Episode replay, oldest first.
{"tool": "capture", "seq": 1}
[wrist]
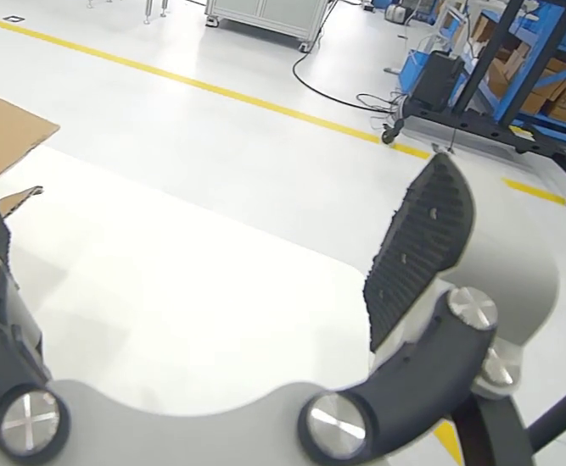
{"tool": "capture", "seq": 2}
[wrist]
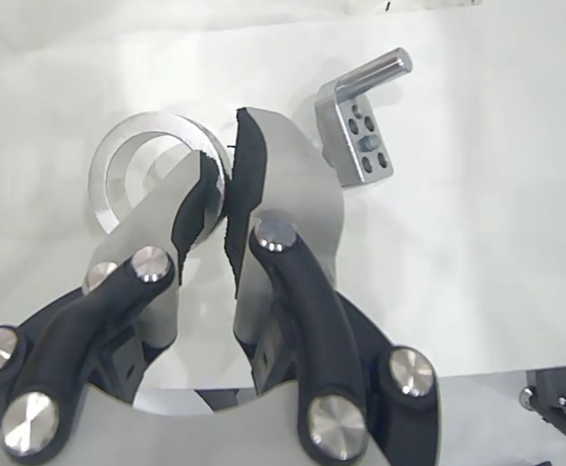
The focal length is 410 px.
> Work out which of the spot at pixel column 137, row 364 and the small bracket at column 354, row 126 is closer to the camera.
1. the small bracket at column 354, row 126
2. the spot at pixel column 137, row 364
2
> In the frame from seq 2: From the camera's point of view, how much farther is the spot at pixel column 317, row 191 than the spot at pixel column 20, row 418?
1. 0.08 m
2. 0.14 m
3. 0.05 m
3
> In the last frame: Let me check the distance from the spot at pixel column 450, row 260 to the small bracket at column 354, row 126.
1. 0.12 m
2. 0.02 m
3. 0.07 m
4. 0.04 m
3
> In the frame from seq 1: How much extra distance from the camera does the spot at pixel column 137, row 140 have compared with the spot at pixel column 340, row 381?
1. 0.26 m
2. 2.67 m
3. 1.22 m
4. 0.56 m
3
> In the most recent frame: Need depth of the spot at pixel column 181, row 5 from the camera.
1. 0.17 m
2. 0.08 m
1
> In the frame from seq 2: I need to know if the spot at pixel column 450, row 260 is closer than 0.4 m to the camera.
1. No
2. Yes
2
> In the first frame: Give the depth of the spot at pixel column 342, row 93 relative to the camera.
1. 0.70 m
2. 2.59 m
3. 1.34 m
2
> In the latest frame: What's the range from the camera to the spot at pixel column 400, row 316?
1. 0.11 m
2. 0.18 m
2
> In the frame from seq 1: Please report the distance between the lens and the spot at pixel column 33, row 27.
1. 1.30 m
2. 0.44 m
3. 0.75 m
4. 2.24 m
4
